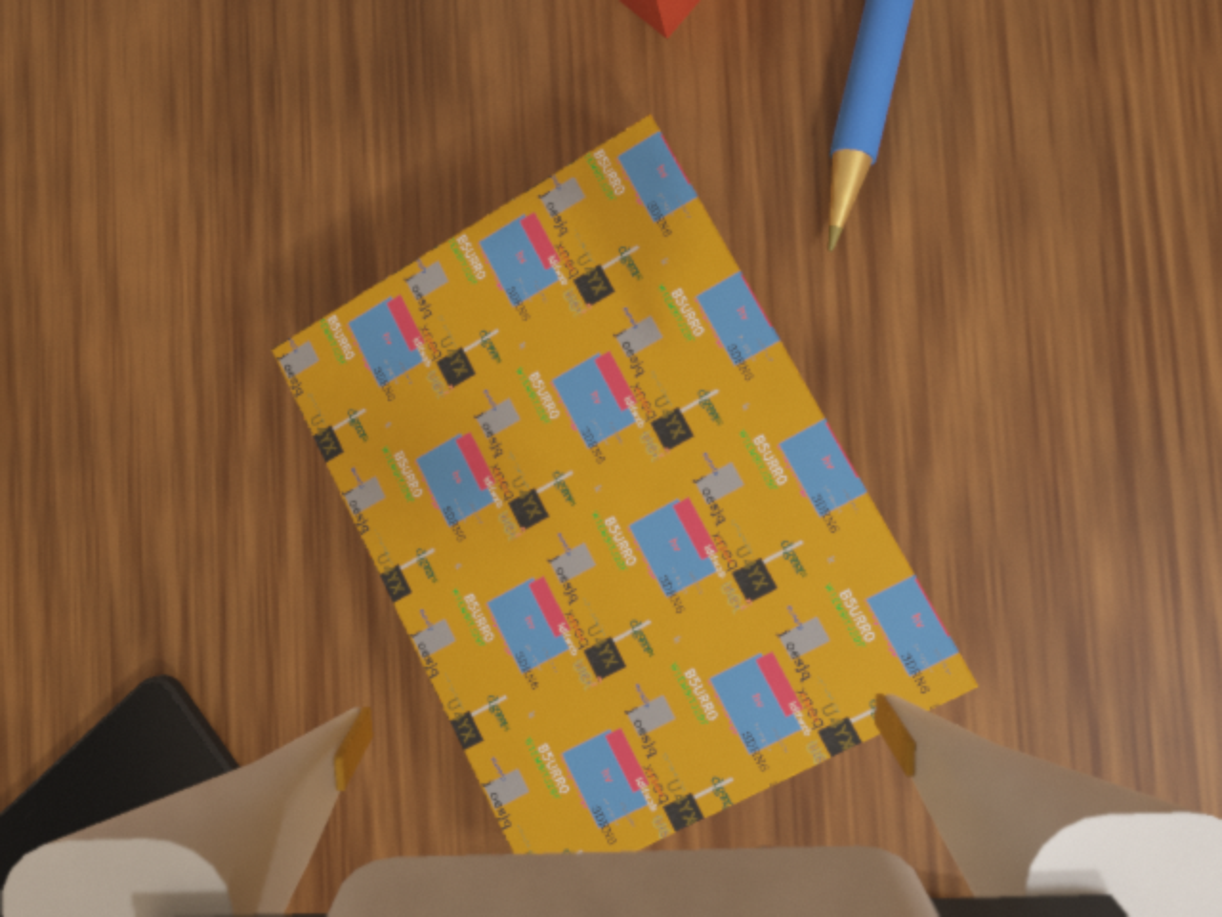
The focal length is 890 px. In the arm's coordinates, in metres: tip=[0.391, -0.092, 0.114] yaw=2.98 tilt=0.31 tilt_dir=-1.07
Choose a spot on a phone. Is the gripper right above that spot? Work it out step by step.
Phone: at (115, 770)
Spot straight below the gripper: (685, 636)
Offset right in the picture: about -0.237 m
Offset up in the picture: about -0.059 m
Picture right, in the arm's axes = (cos(yaw), sin(yaw)) = (cos(2.98), sin(2.98)) = (-0.987, 0.161)
Picture up, in the arm's axes = (-sin(yaw), cos(yaw)) = (-0.161, -0.987)
Move = offset right * picture right + offset up * picture up = -0.237 * (-0.987, 0.161) + (-0.059) * (-0.161, -0.987) = (0.243, 0.020) m
Target = tip + move = (0.391, -0.092) + (0.243, 0.020) = (0.634, -0.072) m
Distance to move = sqrt(0.243^2 + 0.020^2) = 0.244 m
Lined up (within 0.02 m)? 0.244 >= 0.02, so no
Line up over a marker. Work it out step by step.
Marker: at (865, 104)
Spot straight below the gripper: (685, 636)
Offset right in the picture: about 0.065 m
Offset up in the picture: about 0.178 m
Picture right, in the arm's axes = (cos(yaw), sin(yaw)) = (cos(2.98), sin(2.98)) = (-0.987, 0.161)
Picture up, in the arm's axes = (-sin(yaw), cos(yaw)) = (-0.161, -0.987)
Move = offset right * picture right + offset up * picture up = 0.065 * (-0.987, 0.161) + 0.178 * (-0.161, -0.987) = (-0.093, -0.165) m
Target = tip + move = (0.391, -0.092) + (-0.093, -0.165) = (0.298, -0.257) m
Distance to move = sqrt((-0.093)^2 + (-0.165)^2) = 0.189 m
Lined up already (within 0.02 m)? 0.189 >= 0.02, so no
